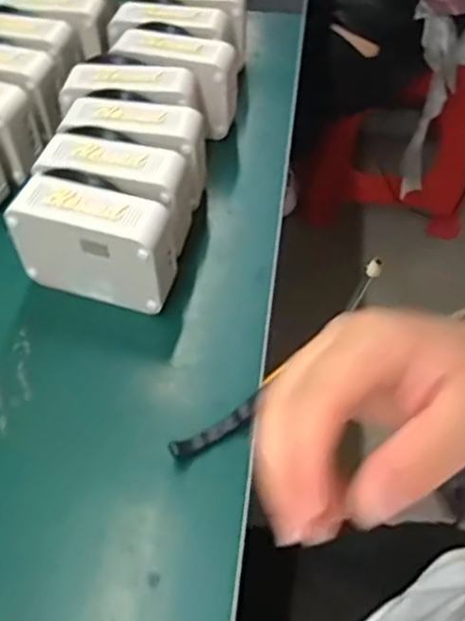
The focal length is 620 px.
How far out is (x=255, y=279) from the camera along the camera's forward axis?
0.569m

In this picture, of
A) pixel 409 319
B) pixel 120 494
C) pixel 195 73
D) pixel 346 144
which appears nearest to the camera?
pixel 409 319

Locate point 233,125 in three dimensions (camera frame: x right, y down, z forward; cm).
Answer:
(0.1, -19.8, 64.1)

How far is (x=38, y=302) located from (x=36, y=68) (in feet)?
0.756

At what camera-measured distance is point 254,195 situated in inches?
24.06

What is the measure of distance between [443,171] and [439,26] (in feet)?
1.192

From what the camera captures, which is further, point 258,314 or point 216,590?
point 258,314

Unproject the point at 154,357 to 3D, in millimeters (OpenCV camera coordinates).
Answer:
(-63, 34, 510)

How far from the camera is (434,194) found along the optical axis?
1.306m

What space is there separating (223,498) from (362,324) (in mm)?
224

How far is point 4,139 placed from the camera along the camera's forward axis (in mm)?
550

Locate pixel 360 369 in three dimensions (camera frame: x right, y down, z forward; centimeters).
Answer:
(5.0, 2.1, 25.5)

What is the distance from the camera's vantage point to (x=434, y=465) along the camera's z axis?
0.833 ft

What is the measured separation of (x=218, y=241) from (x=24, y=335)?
191mm

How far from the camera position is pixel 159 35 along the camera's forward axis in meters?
0.581

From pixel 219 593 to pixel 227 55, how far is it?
1.476ft

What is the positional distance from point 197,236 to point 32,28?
284 mm

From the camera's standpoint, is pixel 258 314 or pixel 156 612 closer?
pixel 156 612

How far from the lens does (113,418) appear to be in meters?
0.482

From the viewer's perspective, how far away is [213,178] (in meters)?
0.620

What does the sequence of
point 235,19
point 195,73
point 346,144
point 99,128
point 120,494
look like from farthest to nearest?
point 346,144 > point 235,19 > point 195,73 > point 99,128 > point 120,494

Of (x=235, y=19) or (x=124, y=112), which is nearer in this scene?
(x=124, y=112)

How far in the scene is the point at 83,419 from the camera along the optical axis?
48.2 cm
